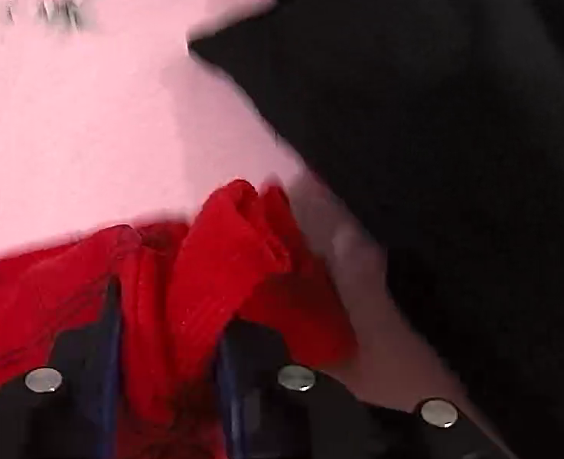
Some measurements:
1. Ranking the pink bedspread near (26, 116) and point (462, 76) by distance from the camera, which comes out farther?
pink bedspread near (26, 116)
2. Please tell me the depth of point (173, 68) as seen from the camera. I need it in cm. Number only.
22.5
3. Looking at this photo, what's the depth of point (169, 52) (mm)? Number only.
230
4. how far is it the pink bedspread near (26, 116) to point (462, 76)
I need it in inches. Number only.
8.8
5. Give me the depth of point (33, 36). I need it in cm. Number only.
25.4
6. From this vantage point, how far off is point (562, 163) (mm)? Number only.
117
